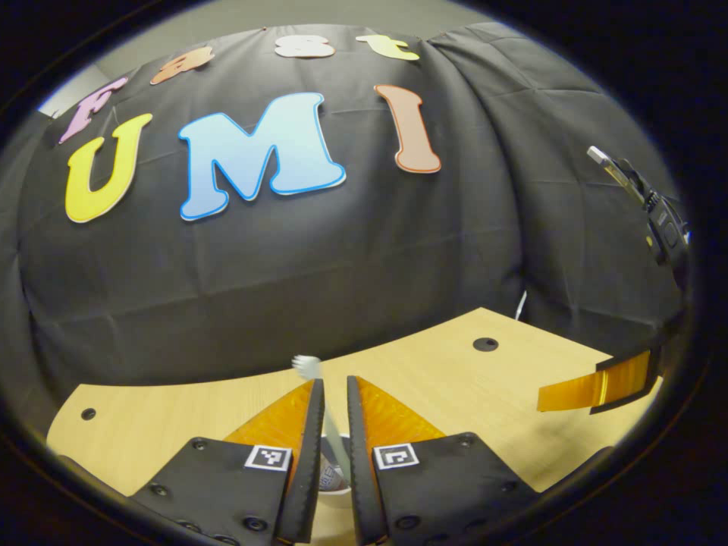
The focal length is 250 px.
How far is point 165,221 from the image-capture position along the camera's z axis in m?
0.420

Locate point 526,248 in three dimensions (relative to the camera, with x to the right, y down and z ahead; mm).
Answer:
(634, -112, 784)

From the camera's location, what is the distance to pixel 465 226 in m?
0.745

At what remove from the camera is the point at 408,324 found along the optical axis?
712 millimetres

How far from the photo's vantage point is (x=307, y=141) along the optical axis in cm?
52.5

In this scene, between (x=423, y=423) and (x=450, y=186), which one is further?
(x=450, y=186)

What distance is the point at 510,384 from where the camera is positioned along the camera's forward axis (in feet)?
1.054

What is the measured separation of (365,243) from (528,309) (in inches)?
29.14

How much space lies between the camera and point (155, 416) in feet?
0.796

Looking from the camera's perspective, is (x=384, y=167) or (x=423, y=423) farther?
(x=384, y=167)

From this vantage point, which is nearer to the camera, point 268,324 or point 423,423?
point 423,423

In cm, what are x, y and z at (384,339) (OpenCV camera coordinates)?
(6.5, 21.9, 68.6)

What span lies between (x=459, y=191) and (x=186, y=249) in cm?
81.5

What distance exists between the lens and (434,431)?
0.226 ft

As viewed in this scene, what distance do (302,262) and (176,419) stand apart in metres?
0.484

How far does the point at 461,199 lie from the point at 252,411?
0.845 metres

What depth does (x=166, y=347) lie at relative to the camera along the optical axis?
439 millimetres

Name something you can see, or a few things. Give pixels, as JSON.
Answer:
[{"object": "white cup", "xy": [338, 496]}, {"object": "white toothbrush", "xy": [306, 365]}]
